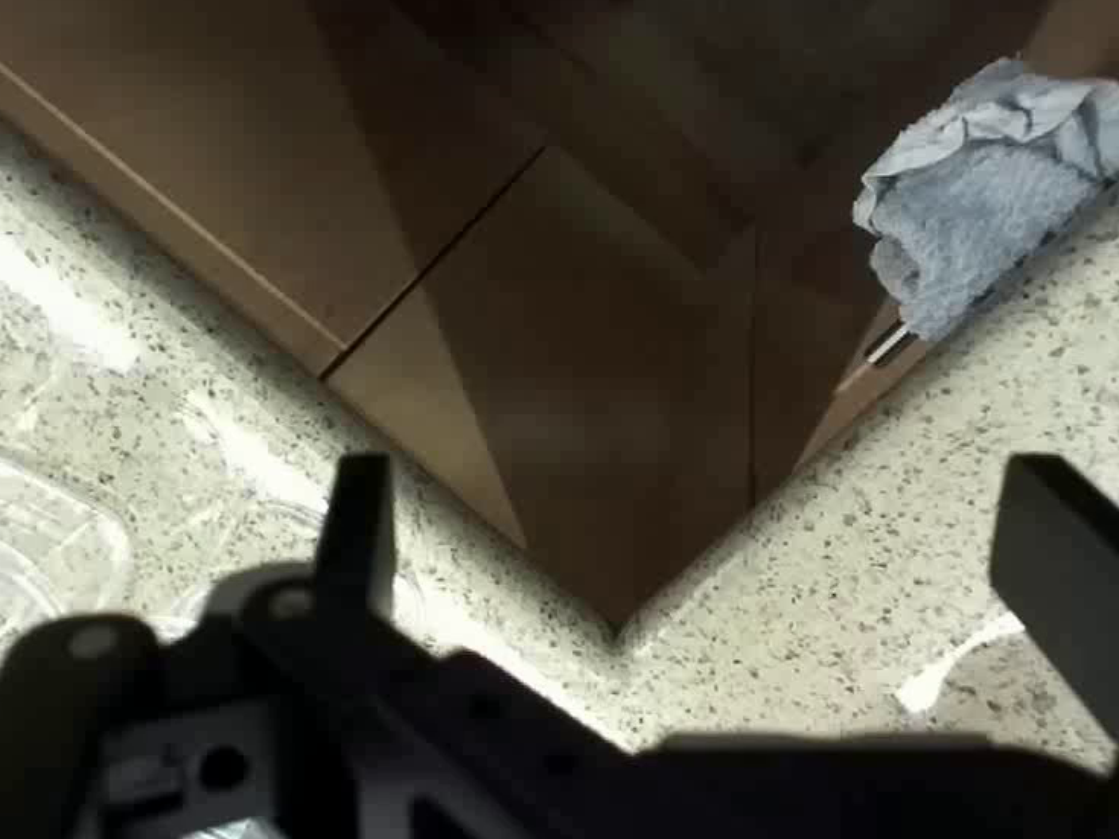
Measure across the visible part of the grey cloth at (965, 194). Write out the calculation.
Real size ≈ 11.9 cm
Edge pixels: (879, 275), (1088, 81)
Apparent size = √((1088 − 879)² + (275 − 81)²) = 285 px
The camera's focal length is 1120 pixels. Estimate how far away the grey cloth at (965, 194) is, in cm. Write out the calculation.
Depth = focal length × real size / apparent size = 1120 × 11.9 / 285 = 46.8 cm
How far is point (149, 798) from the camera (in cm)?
11.1
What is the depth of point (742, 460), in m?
0.655
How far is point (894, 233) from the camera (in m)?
0.515
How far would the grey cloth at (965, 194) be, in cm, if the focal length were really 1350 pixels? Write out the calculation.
Depth = focal length × real size / apparent size = 1350 × 11.9 / 285 = 56.4 cm
